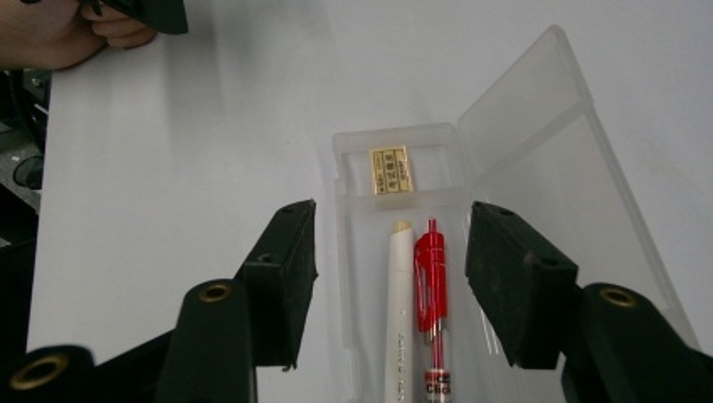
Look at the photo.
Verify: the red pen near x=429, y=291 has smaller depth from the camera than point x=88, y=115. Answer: yes
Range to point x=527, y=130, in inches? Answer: 6.3 inches
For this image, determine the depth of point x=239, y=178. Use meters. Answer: 0.227 meters
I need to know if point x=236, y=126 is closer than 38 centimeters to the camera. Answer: yes
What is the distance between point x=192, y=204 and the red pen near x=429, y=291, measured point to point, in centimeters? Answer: 14.8 centimeters
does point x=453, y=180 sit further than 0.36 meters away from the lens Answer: no
